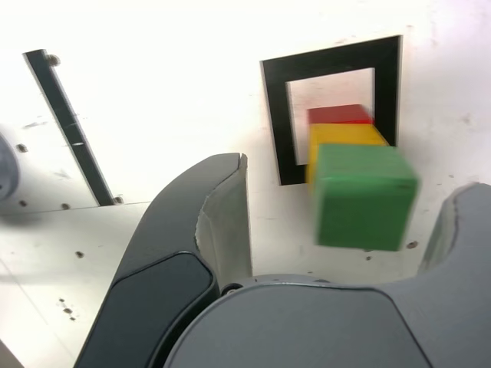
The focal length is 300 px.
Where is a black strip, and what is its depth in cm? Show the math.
Pixel: (50, 86)
Edges: (33, 50), (110, 205)
Span in pixels = √((110 - 33)² + (205 - 50)²) = 173 px
True span ≈ 15.0 cm
Distance from the camera = focal length × true span / span in pixels = 300 × 15.0 / 173 = 26.0 cm
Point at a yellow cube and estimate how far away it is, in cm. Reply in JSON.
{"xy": [323, 133], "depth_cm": 18.0}
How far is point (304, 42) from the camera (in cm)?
21.3
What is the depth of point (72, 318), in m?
0.415
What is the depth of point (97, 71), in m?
0.243
